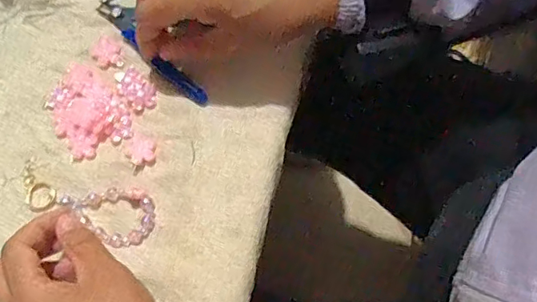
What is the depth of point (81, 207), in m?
0.38
